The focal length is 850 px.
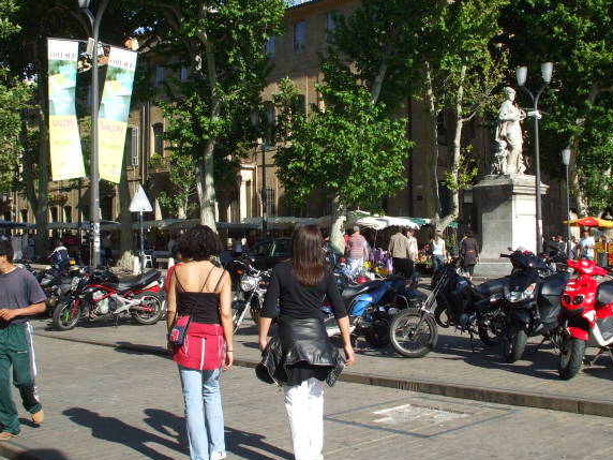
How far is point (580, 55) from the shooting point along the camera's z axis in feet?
117

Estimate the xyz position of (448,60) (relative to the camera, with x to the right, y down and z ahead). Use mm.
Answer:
(5489, -6543, 32379)

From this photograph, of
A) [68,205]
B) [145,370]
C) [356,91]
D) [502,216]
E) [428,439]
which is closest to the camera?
[428,439]

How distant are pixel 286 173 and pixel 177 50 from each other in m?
6.89

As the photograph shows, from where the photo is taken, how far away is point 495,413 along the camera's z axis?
8087 mm

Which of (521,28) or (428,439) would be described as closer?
(428,439)

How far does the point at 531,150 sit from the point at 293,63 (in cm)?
1536

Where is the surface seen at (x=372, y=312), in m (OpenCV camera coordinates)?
(0.93, 1.16, 12.00)

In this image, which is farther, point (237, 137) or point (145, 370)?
point (237, 137)

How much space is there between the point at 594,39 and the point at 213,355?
34.6 metres

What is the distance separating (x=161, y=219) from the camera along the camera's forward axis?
5322 centimetres

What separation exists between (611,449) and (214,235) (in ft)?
11.5

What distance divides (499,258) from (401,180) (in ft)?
24.7

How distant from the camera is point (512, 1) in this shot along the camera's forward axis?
35.6m

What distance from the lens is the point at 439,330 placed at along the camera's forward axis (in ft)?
46.9

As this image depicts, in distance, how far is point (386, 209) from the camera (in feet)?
150

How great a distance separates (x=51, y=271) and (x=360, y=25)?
18336 millimetres

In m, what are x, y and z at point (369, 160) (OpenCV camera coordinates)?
(2.37, -2.63, 31.90)

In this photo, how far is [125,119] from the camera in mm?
18890

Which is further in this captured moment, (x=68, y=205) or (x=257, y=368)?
(x=68, y=205)

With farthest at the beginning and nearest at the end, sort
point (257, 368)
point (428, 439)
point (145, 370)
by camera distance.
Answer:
point (145, 370) → point (428, 439) → point (257, 368)

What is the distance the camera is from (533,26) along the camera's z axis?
120 feet

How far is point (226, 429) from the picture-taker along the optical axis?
7506 millimetres
